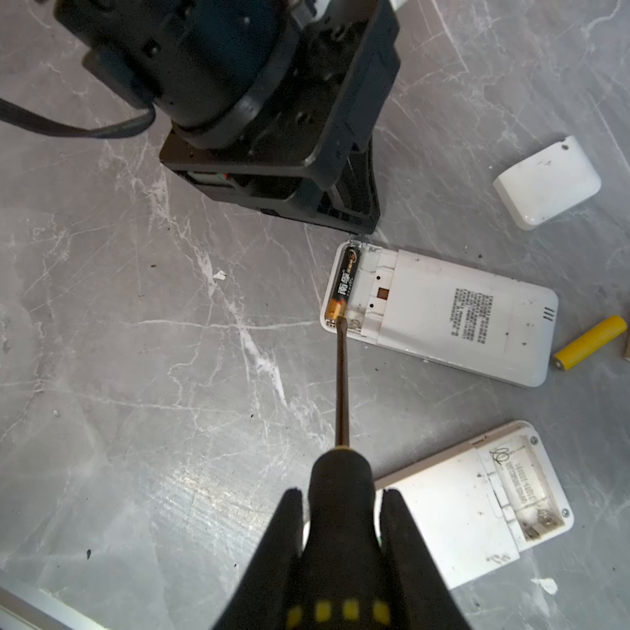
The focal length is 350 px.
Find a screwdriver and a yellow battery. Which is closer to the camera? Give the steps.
Screwdriver: at (340, 589), depth ≈ 6.2 cm
Yellow battery: at (610, 329), depth ≈ 20.0 cm
Depths: 6.2 < 20.0
Answer: screwdriver
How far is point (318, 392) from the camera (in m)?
0.211
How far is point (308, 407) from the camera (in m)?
0.210
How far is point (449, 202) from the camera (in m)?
0.224
